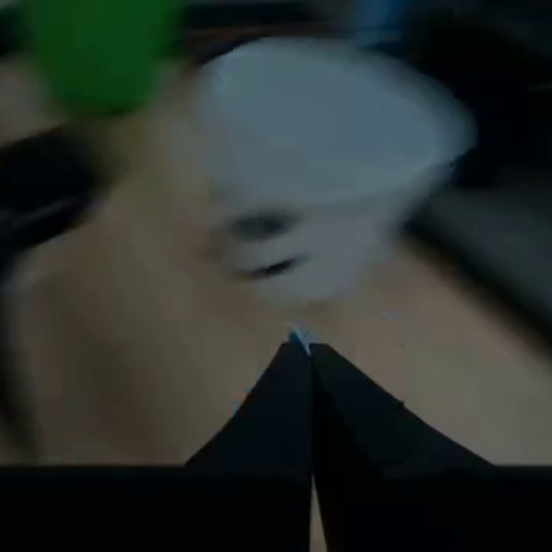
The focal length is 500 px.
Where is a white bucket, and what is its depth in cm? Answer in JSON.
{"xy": [338, 138], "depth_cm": 35.1}
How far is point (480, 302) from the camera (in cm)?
36.4
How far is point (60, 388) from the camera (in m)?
0.251
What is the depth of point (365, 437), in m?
0.065
